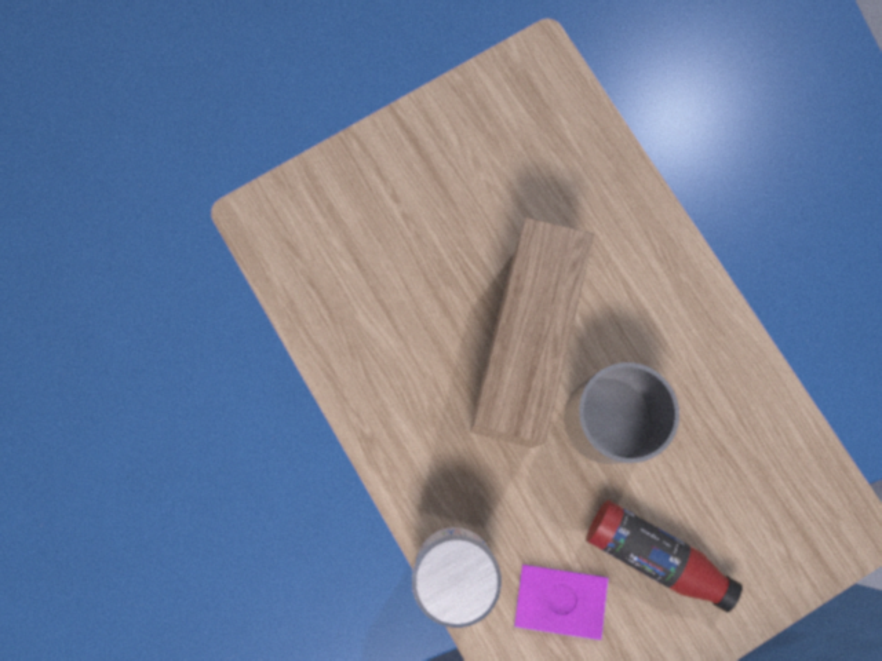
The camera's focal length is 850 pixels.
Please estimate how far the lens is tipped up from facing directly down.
10°
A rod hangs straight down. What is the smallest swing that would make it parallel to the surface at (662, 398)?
0°
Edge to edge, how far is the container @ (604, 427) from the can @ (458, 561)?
0.12 metres
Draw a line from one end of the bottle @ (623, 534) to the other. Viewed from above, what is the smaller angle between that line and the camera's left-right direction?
29°
